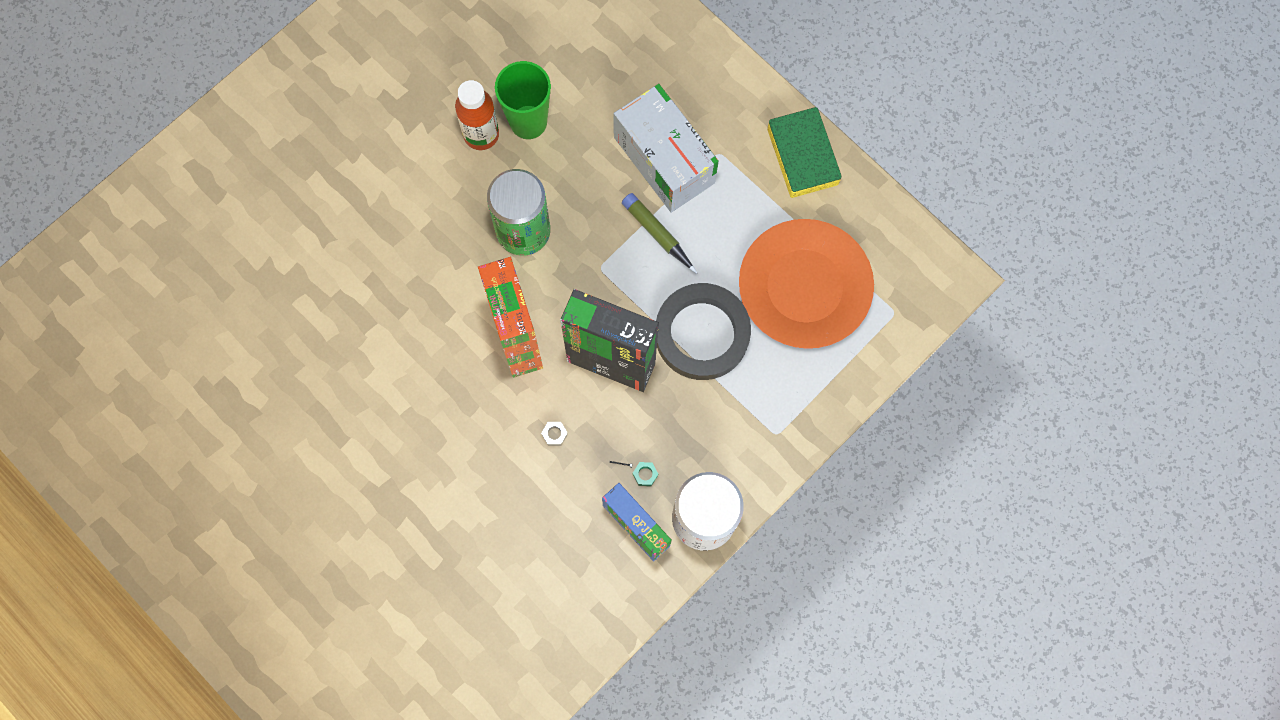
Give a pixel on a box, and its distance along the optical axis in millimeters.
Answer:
(636, 522), 1533 millimeters

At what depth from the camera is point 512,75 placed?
5.400ft

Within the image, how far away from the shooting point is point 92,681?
3.952 ft

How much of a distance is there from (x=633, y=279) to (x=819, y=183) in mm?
252

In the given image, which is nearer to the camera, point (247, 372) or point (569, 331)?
point (569, 331)

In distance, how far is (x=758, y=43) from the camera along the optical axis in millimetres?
2563

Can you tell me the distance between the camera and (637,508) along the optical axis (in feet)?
5.04

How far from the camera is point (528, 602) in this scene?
5.179ft

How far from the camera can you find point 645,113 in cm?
164.0

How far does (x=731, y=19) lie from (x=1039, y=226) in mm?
676

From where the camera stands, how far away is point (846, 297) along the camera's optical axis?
1659 millimetres

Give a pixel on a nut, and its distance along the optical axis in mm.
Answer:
(549,428), 1616 mm

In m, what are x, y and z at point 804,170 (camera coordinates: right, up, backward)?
(0.198, 0.228, -1.679)

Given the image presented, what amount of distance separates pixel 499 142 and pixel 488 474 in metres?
0.41

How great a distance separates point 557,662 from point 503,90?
66.8cm

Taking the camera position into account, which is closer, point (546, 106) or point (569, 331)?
point (569, 331)

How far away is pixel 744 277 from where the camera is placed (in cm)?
165.5

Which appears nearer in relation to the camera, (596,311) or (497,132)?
(596,311)

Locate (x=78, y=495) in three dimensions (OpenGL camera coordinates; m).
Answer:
(-0.646, -0.156, -1.602)
